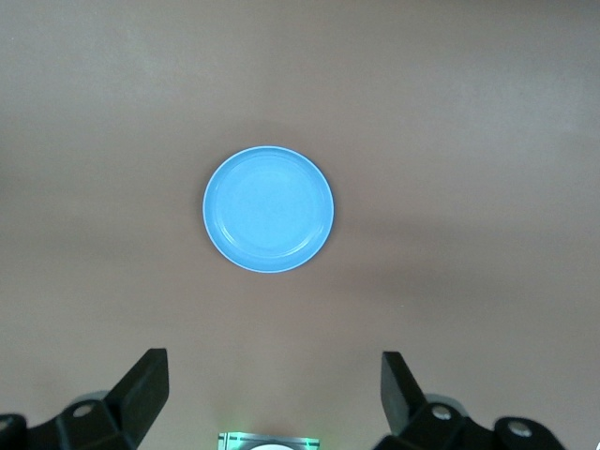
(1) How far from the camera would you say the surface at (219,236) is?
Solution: That's 57cm.
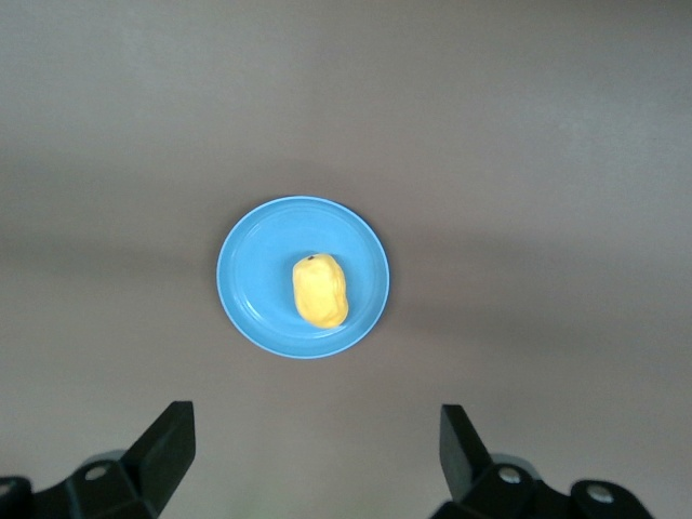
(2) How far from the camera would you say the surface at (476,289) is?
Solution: That's 51cm.
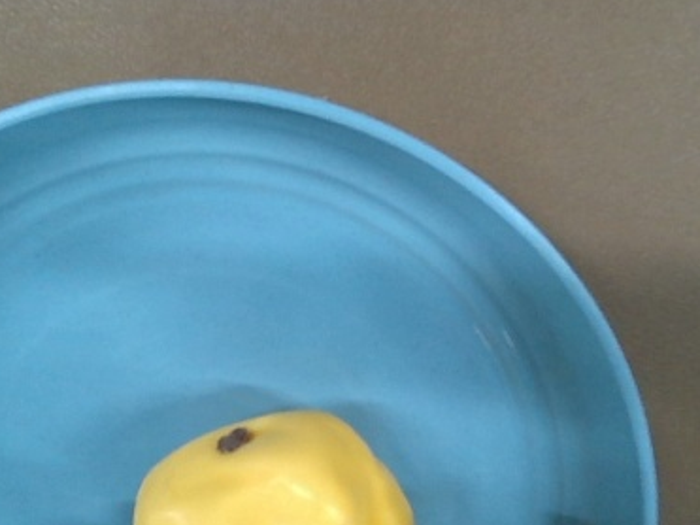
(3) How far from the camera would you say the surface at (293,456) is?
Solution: That's 14cm.
